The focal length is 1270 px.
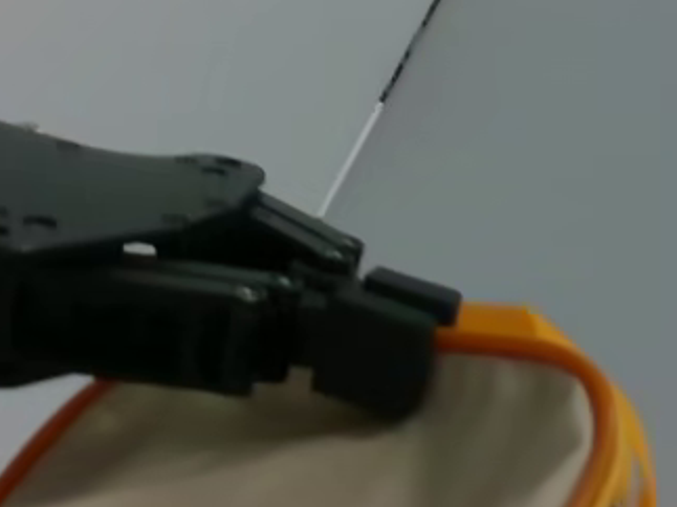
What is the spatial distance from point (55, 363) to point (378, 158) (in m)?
0.659

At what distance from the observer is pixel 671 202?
0.655 meters

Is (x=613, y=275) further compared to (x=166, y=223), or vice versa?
(x=613, y=275)

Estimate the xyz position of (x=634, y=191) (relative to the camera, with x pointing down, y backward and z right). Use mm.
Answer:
(-33, -678, 160)

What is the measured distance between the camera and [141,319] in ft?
0.698

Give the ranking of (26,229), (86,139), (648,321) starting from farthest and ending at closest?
(86,139), (648,321), (26,229)

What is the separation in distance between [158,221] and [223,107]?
0.615m

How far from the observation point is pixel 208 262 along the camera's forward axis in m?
0.239

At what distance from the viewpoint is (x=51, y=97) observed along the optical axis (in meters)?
0.780

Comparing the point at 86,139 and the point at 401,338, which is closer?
the point at 401,338

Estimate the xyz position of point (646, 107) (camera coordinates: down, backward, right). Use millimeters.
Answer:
(-81, -692, 170)

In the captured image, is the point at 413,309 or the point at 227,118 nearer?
the point at 413,309

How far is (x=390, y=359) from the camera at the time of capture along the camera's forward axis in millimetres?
218

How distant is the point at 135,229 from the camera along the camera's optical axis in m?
0.221

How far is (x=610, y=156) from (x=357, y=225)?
21.0 centimetres

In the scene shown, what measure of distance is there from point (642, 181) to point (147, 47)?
1.056 ft

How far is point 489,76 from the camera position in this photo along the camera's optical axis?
0.807m

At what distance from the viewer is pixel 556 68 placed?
76.2cm

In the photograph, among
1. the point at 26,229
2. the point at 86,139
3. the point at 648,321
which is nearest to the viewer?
the point at 26,229

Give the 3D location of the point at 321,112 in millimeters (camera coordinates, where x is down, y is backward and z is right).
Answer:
(-97, -868, -12)

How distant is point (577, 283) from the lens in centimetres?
68.4

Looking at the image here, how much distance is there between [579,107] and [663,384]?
192 mm

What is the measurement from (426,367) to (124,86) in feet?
2.013
